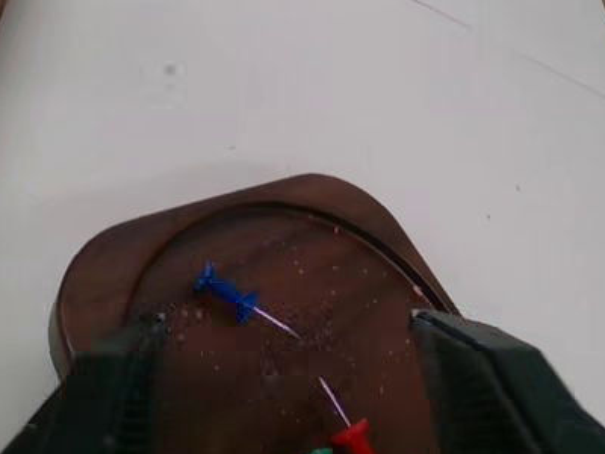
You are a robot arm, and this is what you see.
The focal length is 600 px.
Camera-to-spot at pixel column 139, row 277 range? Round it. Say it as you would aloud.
Twelve centimetres.
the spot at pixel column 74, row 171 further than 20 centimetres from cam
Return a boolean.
False
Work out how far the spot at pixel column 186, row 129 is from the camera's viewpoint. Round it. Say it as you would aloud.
Sixteen centimetres.
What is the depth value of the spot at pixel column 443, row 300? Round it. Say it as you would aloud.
Seventeen centimetres.
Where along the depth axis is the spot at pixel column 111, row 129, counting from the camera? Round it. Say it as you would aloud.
Fifteen centimetres.
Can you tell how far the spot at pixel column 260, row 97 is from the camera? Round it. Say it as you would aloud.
Eighteen centimetres.
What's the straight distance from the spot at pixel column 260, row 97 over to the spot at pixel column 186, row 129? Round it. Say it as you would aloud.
Three centimetres.
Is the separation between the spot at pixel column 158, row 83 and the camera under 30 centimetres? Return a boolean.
True
